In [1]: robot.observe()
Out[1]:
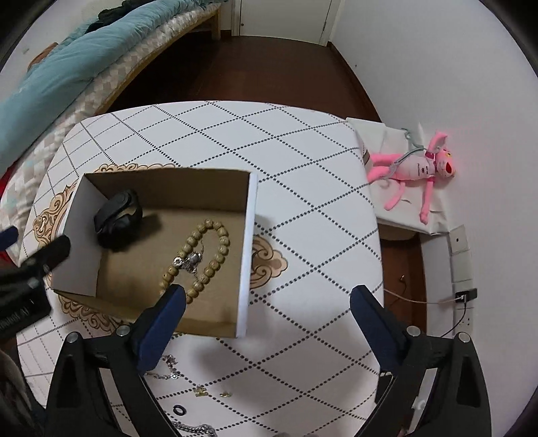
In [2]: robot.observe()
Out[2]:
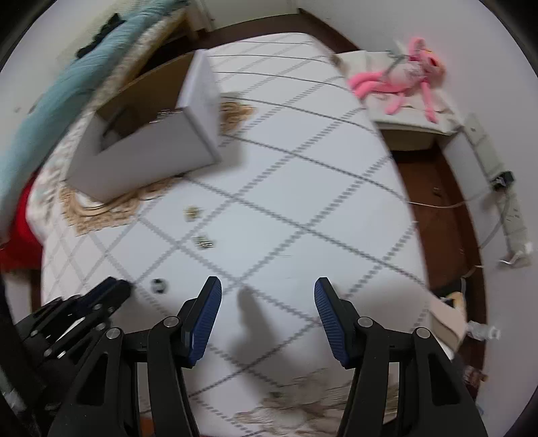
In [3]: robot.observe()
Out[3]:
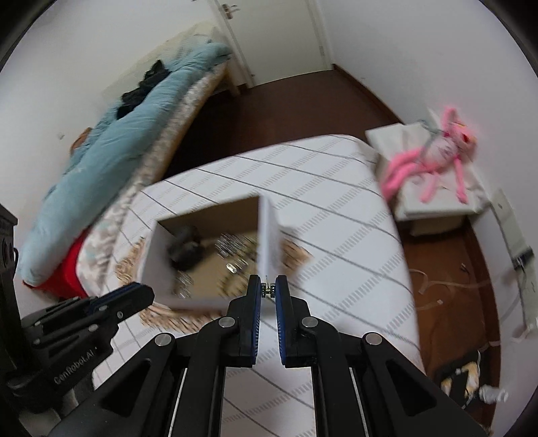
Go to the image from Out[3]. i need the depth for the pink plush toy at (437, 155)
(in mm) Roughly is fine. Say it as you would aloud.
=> Four hundred fifty-nine millimetres.
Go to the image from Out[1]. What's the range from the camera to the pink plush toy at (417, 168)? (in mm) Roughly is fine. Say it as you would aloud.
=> Five hundred seven millimetres.
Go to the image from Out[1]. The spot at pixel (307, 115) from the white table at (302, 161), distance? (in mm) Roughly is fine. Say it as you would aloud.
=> Ninety-nine millimetres.
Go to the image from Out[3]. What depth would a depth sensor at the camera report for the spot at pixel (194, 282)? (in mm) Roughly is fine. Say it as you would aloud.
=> Two hundred eighty millimetres.
